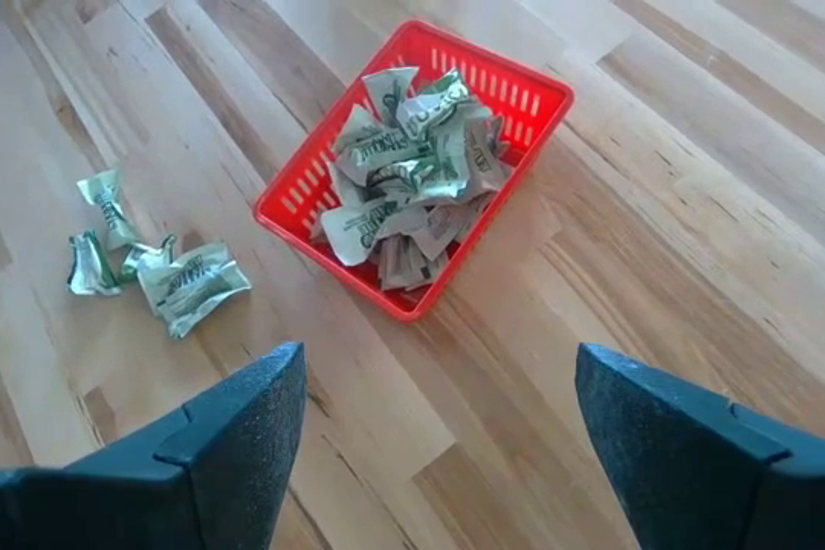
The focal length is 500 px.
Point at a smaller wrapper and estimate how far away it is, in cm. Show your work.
Location: (92, 280)
Edges: (93, 231), (93, 294)
Size in pixels = 294 − 231 = 63 px
Actual size ≈ 4.4 cm
Distance from the camera = focal length × actual size ÷ size in pixels = 500 × 4.4 ÷ 63 = 34.9 cm
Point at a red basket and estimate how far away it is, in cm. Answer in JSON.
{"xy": [512, 89], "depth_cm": 28.5}
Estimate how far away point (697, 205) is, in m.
0.291
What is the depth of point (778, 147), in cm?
29.3
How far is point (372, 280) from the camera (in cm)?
30.1
